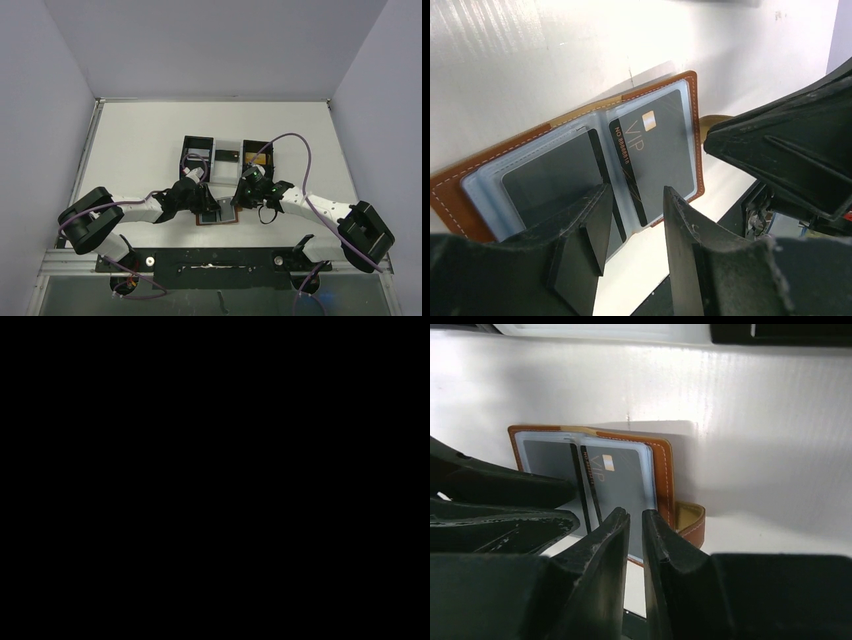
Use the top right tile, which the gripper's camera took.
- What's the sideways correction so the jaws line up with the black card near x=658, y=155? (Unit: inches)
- 0.5 in right, roughly.
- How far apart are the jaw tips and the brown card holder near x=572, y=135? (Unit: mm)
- I estimate 47 mm.
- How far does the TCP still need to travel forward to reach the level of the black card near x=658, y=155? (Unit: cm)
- About 2.8 cm.
